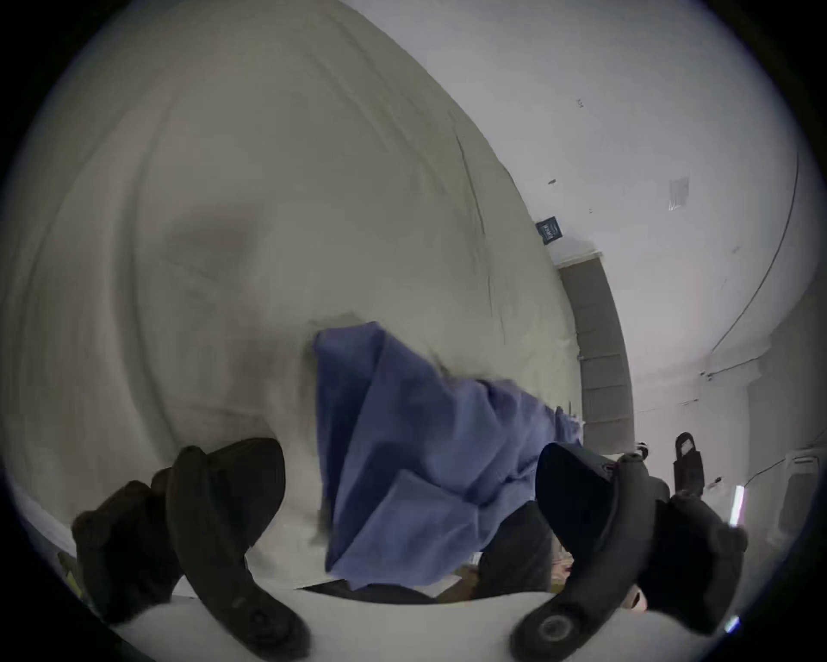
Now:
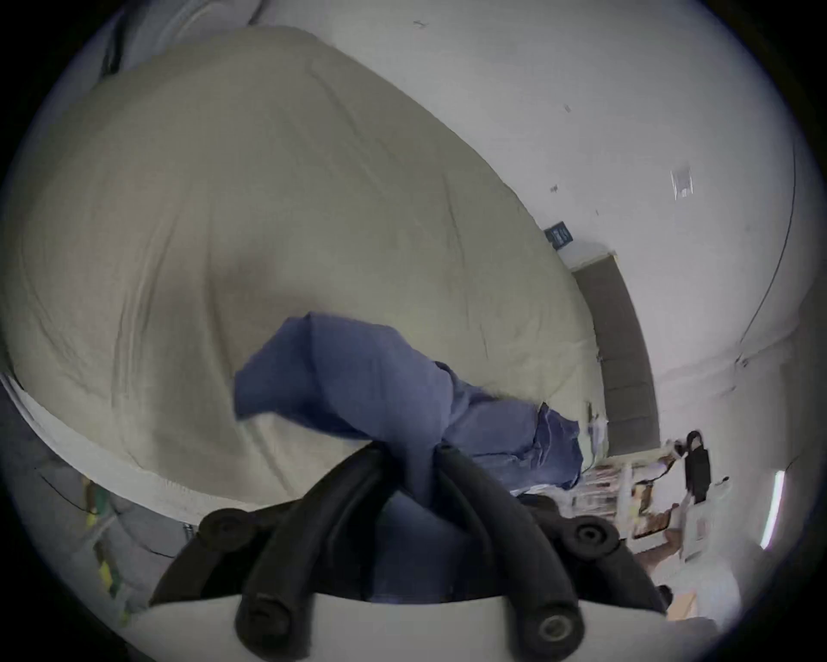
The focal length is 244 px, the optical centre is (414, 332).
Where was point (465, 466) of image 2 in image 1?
on the gripper
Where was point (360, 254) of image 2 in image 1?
[380, 203]
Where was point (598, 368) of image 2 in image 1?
[578, 367]
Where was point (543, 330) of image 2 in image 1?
[542, 326]
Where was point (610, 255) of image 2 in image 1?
[597, 256]
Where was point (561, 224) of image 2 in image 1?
[552, 219]
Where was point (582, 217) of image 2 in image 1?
[576, 215]
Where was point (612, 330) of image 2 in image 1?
[594, 331]
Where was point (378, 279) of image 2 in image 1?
[401, 242]
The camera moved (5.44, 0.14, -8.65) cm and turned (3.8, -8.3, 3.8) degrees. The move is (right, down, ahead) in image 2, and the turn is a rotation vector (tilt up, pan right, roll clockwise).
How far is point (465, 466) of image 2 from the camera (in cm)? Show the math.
Same point in image 1: it moves with the camera, so can't triangulate
Estimated depth: about 7.6 cm
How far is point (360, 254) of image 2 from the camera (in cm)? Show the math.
Same point in image 1: (380, 203)
Lens distortion: too large to triangulate
Estimated depth: about 26.8 cm
